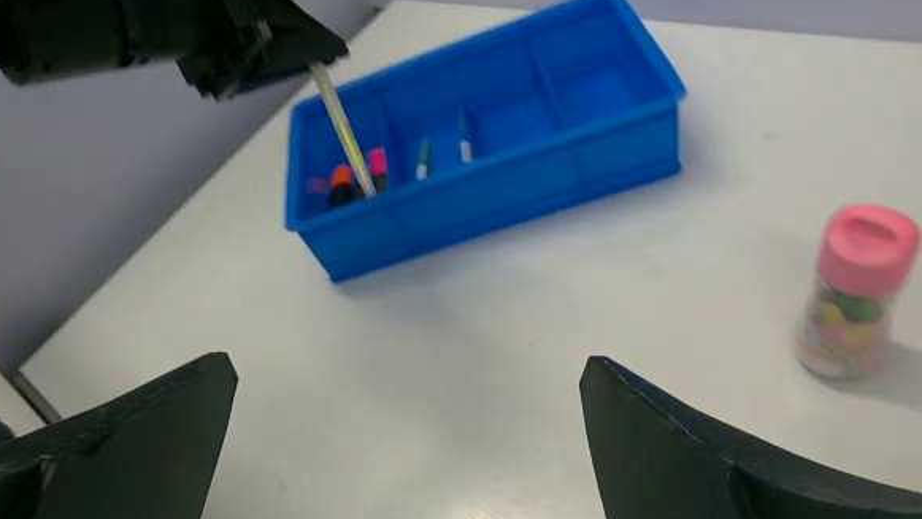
Question: Is the pink-capped bottle at (870, 240) on the gripper's right or left side?
Answer: right

Question: How far does the hand have to reach forward to get level with the pink-capped bottle at (870, 240)?
Answer: 0.139 m

